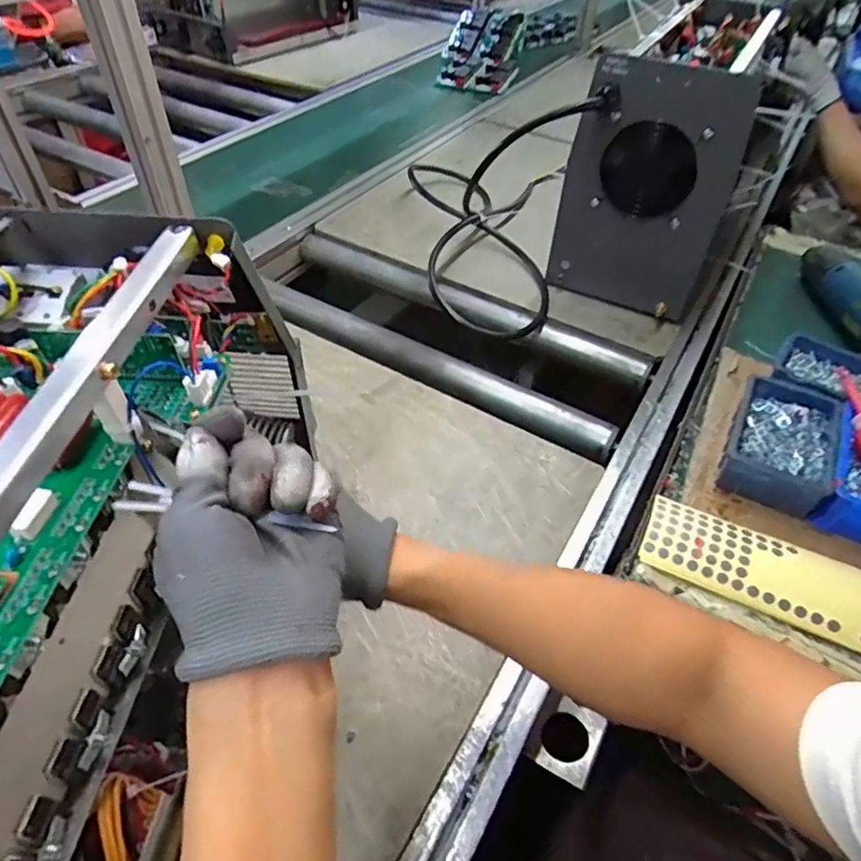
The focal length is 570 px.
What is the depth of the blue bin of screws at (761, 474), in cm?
59.5
